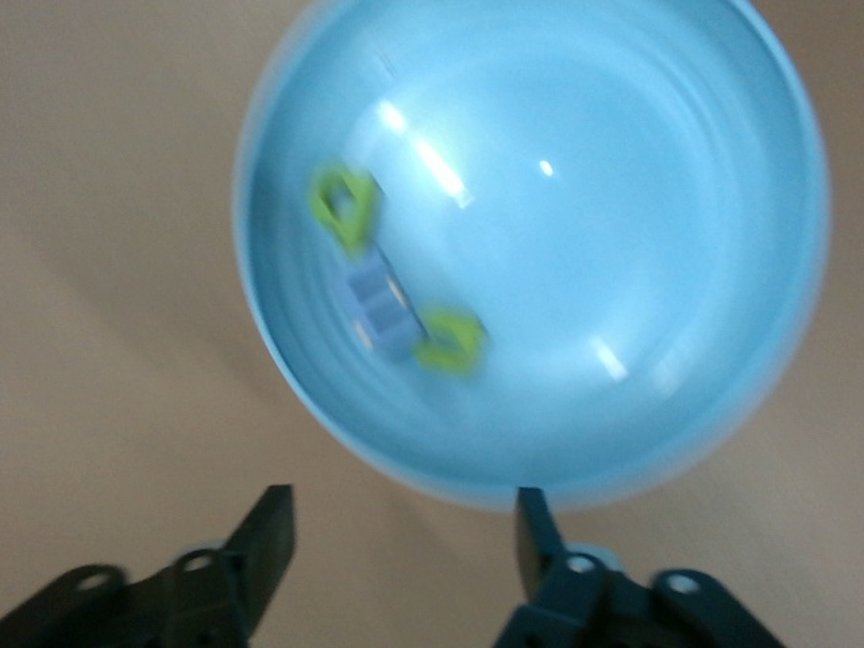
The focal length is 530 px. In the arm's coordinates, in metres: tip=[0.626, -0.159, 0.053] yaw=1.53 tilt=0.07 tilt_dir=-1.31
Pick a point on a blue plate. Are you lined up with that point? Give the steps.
Blue plate: at (598, 172)
Going straight down, the gripper lands at: (413, 490)
Error right in the image: about 0.070 m
Error up in the image: about 0.115 m
Image right, in the arm's axes = (cos(yaw), sin(yaw)) = (cos(1.53), sin(1.53)) = (0.041, 0.999)
Image up, in the arm's axes = (-sin(yaw), cos(yaw)) = (-0.999, 0.041)
Move = error right * image right + error up * image up = 0.070 * (0.041, 0.999) + 0.115 * (-0.999, 0.041) = (-0.112, 0.075) m
Goal = tip + move = (0.626, -0.159) + (-0.112, 0.075) = (0.514, -0.084) m
Length of the move = sqrt((-0.112)^2 + 0.075^2) = 0.135 m
Lined up (within 0.02 m)? 0.135 >= 0.02, so no
